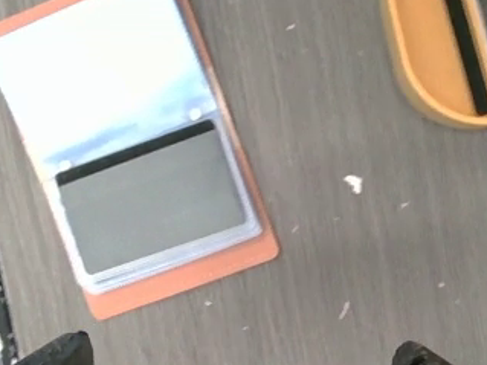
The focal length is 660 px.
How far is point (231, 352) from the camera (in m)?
0.347
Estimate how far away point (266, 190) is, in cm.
33.6
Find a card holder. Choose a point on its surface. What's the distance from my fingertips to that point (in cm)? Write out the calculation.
Where the fingertips would meet: pixel (238, 352), depth ≈ 14.9 cm
Card holder: pixel (99, 58), depth ≈ 31.6 cm
Forward = object depth - fingertip depth = 31.6 - 14.9 = 16.7 cm
Right of the fingertips ≈ -7.0 cm
Down from the fingertips ≈ -12.1 cm
Distance = √(forward² + right² + down²) = √(16.7² + (-7.0)² + (-12.1)²) = 21.8 cm
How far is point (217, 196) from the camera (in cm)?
32.2
